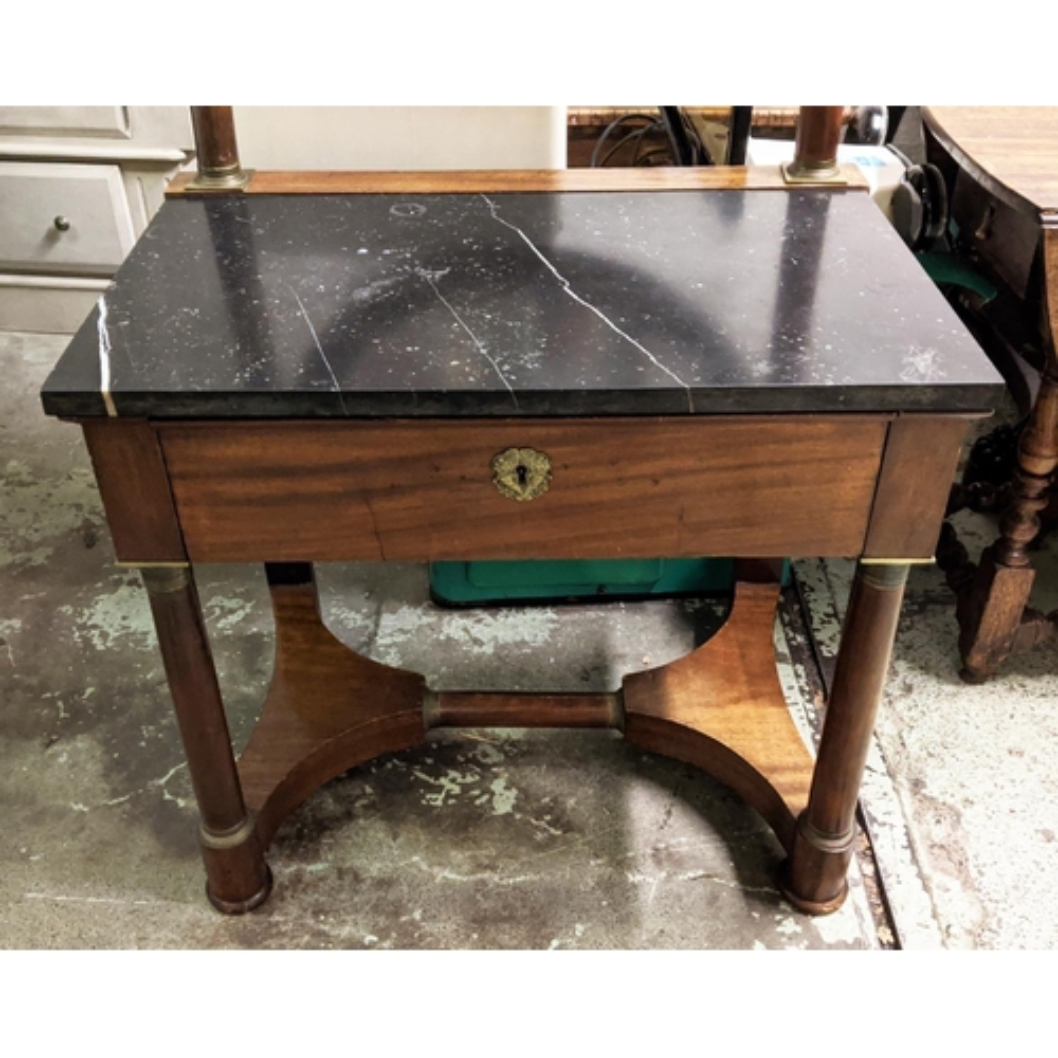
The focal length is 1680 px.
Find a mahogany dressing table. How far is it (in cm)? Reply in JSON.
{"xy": [525, 449], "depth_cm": 142.8}
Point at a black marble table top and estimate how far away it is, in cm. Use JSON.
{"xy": [525, 307], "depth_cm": 149.8}
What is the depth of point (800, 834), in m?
1.741
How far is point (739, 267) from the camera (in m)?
1.562
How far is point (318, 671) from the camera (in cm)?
198.4
